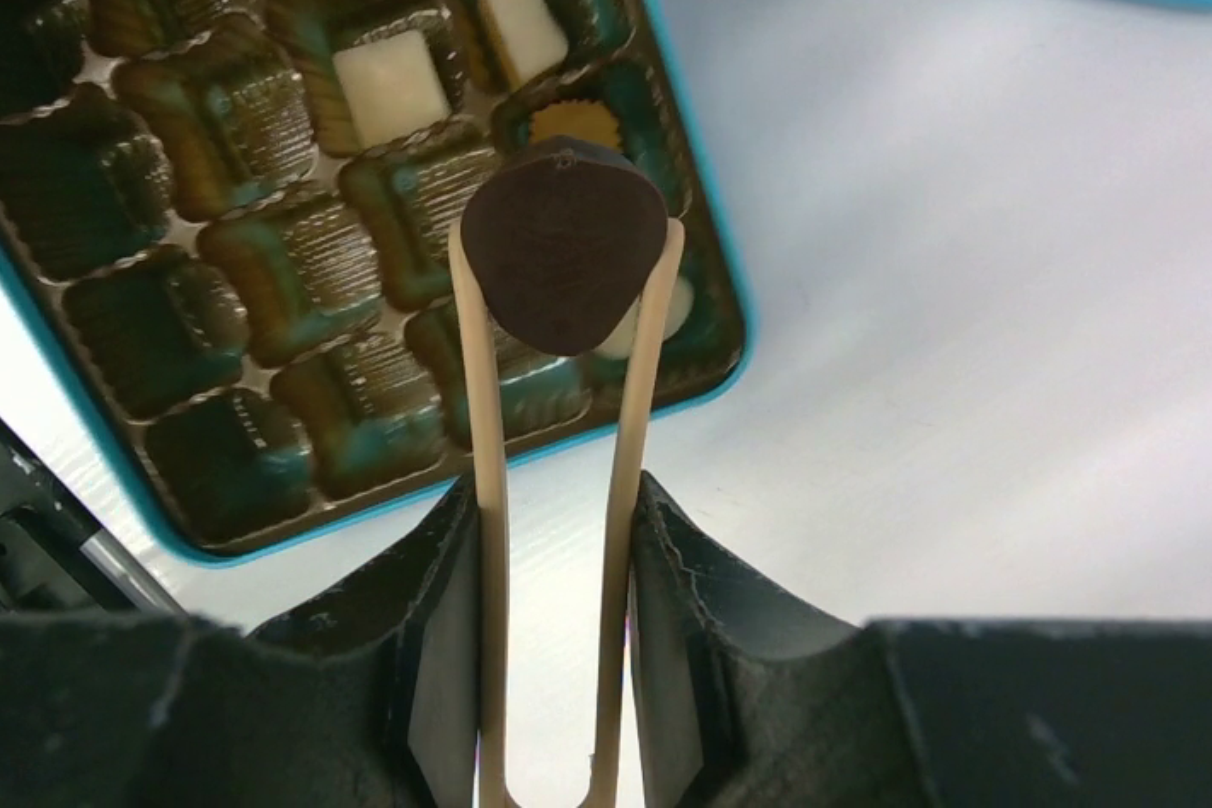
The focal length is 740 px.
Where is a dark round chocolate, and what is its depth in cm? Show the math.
Pixel: (566, 220)
Edges: (498, 320), (623, 158)
Span in the image = √((623 − 498)² + (320 − 158)²) = 205 px
Actual span ≈ 3.1 cm
Distance = focal length × actual span ÷ span in the image = 740 × 3.1 ÷ 205 = 11.2 cm
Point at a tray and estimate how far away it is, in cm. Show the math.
Pixel: (205, 212)
Edges: (20, 283), (668, 73)
Span in the image = √((668 − 20)² + (283 − 73)²) = 681 px
Actual span ≈ 18.5 cm
Distance = focal length × actual span ÷ span in the image = 740 × 18.5 ÷ 681 = 20.1 cm
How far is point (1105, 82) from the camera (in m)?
0.223
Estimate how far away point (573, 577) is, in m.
0.279
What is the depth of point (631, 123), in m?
0.211
